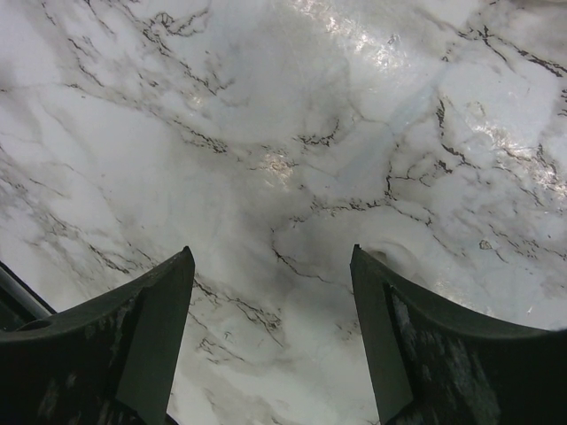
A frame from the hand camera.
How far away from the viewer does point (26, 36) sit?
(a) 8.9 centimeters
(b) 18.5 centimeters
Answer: (b)
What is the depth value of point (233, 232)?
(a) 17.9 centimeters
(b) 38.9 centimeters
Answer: (a)
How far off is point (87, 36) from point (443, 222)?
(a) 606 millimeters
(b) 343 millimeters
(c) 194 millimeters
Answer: (c)
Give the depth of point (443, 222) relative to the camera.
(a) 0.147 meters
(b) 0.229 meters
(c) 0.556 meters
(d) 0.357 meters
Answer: (a)
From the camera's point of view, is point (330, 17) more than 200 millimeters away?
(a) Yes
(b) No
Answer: (b)
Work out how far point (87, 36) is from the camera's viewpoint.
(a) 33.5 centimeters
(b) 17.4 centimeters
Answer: (b)
